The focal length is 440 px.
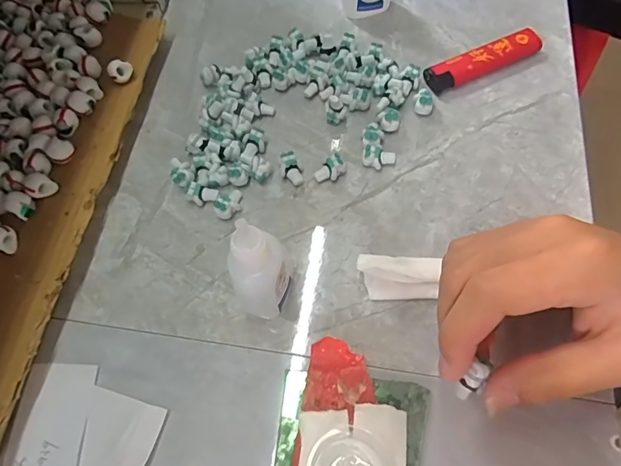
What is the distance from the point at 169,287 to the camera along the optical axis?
241 millimetres

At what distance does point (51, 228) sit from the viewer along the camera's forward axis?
0.246 meters

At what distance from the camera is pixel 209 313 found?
23.3cm

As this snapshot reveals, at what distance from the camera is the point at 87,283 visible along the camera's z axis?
0.246 m

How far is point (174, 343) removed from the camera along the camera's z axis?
227 millimetres

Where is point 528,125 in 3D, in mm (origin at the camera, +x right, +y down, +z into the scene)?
(134, -66, 271)

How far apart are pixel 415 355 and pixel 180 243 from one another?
142 mm

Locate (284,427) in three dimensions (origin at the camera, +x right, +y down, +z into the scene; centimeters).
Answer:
(-1.2, 9.0, 20.6)

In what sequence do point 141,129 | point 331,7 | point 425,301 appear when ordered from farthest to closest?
point 331,7 → point 141,129 → point 425,301

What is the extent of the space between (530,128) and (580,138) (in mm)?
28

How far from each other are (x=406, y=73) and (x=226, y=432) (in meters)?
0.232

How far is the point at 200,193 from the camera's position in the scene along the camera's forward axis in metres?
0.257

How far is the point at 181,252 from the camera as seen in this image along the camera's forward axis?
25.0 cm

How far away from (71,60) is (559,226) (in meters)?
0.301

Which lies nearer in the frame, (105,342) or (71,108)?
(105,342)

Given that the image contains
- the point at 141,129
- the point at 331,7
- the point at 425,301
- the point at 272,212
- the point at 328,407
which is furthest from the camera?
the point at 331,7

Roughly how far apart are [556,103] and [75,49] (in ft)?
1.025

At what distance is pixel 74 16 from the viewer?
30.7 centimetres

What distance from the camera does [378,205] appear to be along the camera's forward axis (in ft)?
0.831

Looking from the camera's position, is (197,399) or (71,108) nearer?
(197,399)

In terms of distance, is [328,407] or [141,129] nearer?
[328,407]

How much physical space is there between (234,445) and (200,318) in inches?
2.53

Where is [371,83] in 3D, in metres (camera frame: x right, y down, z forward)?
(0.039, -0.097, 0.285)
